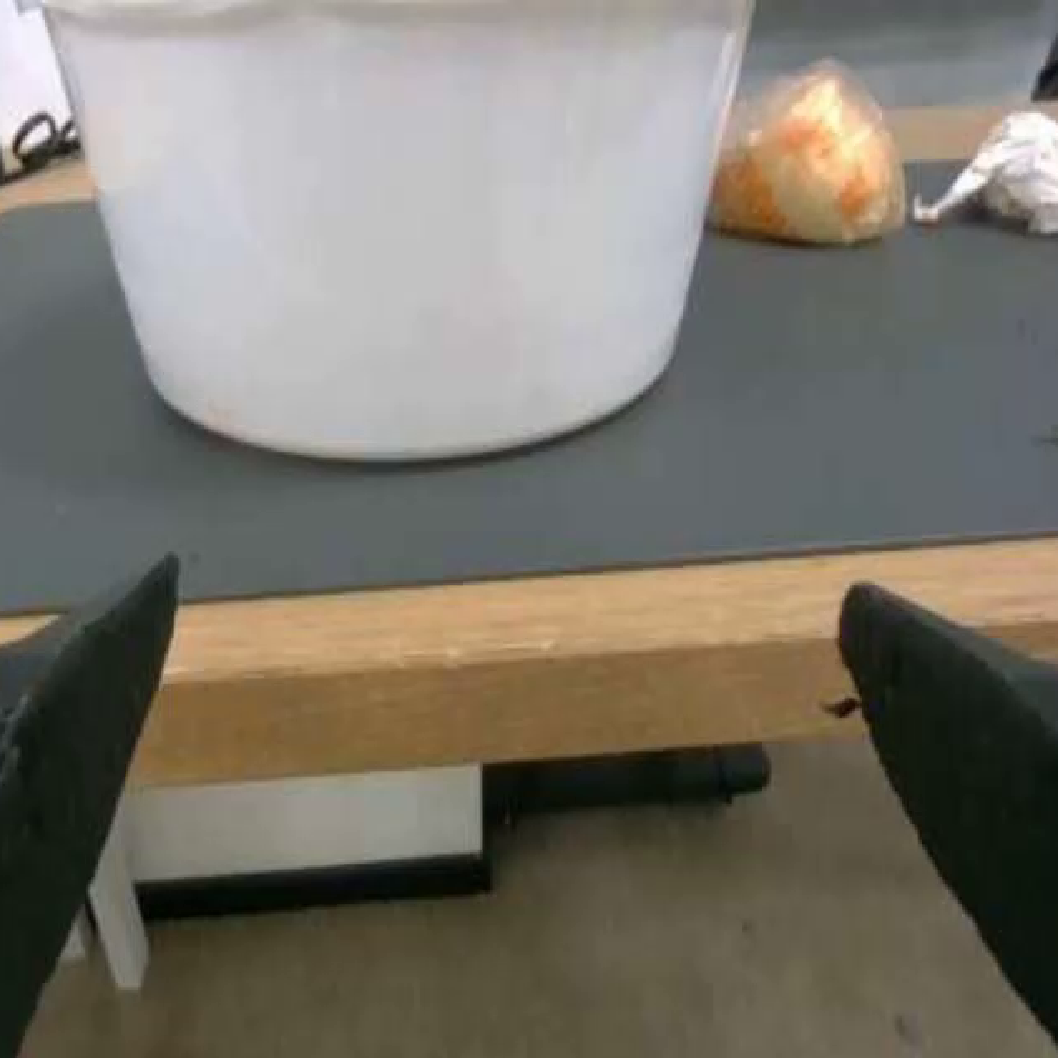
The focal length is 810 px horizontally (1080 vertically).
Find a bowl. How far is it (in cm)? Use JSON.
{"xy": [394, 218], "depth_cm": 19.7}
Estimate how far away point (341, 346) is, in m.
0.22
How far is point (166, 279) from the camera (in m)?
0.22
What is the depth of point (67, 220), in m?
0.51
